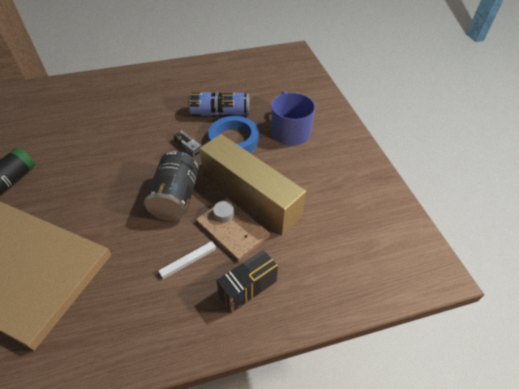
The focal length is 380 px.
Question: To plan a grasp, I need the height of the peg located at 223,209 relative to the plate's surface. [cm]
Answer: Approx. 1.7 centimetres.

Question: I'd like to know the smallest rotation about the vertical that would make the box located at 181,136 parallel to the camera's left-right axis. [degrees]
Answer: Approx. 45 degrees.

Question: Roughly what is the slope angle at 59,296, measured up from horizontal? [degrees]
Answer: Approx. 0 degrees.

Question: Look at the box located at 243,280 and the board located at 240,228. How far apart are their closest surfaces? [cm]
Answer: Approx. 3.0 centimetres.

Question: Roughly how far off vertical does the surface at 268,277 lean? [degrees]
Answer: Approx. 1 degree.

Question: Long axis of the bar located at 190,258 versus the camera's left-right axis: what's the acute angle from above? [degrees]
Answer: Approx. 35 degrees.

